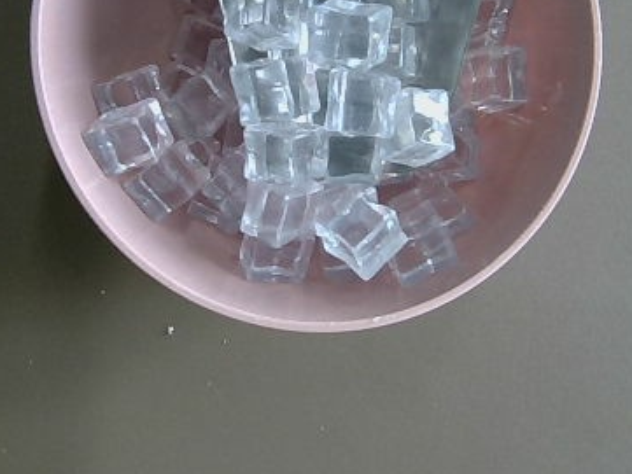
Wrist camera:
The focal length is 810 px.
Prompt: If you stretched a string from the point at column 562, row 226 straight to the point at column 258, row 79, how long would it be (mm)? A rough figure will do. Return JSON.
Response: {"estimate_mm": 180}

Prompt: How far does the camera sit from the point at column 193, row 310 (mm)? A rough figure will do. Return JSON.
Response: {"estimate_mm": 360}

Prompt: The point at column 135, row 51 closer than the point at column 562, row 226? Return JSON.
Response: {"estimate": true}

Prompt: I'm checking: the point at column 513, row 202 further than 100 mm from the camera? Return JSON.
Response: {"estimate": true}

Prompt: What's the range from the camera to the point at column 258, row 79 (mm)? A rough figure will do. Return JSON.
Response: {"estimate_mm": 273}

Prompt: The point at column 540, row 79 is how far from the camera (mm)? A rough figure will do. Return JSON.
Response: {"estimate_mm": 312}

